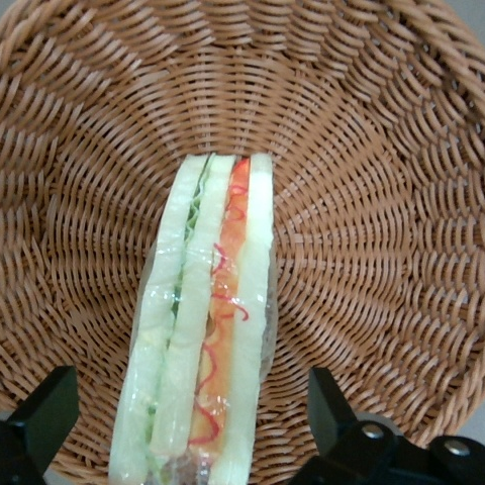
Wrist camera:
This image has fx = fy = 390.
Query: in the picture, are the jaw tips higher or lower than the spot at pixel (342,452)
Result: The jaw tips are higher in the picture.
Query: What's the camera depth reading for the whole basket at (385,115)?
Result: The depth is 0.207 metres.
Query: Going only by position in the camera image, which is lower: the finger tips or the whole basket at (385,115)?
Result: The finger tips are lower in the camera image.
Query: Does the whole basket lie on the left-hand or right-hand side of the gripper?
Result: Going by the photo, right.
